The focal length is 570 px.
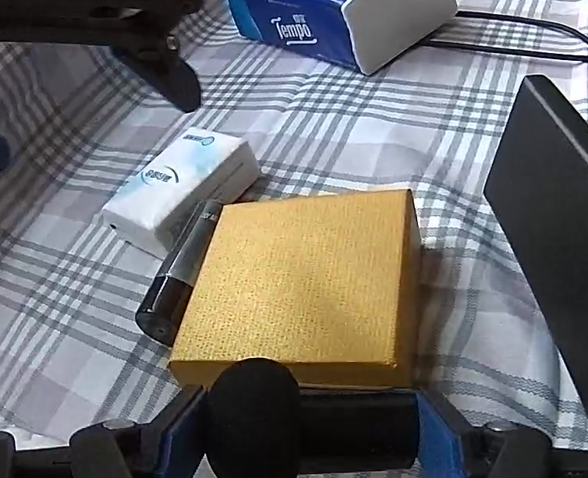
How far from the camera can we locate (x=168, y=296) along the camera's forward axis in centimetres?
24.8

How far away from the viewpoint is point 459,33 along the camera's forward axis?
395mm

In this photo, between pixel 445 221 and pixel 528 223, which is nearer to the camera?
pixel 528 223

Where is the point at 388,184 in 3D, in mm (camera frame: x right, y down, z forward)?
(48, -28, 294)

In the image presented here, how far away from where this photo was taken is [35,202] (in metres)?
0.381

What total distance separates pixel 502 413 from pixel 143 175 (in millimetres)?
222

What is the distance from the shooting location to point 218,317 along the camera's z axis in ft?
0.707

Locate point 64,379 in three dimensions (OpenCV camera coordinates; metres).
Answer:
(-0.111, 0.066, 0.260)

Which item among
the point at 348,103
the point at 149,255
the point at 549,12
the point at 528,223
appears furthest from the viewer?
the point at 549,12

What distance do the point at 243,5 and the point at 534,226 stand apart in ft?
1.067

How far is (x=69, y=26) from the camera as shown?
6.09 inches

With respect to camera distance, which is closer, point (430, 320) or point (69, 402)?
point (430, 320)

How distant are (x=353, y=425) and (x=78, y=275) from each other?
234mm

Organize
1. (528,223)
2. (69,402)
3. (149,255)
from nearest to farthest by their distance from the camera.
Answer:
(528,223)
(69,402)
(149,255)

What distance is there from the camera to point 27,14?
143mm

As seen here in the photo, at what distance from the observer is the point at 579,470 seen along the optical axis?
81 millimetres

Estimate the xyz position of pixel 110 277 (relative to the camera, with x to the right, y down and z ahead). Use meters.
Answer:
(-0.099, 0.020, 0.305)

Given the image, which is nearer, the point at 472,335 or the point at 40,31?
the point at 40,31

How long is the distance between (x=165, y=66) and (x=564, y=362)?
17.6cm

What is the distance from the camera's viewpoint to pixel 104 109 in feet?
1.425

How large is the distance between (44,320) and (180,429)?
0.219 meters

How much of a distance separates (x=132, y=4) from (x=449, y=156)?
0.643 ft

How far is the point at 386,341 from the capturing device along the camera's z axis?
18.7cm
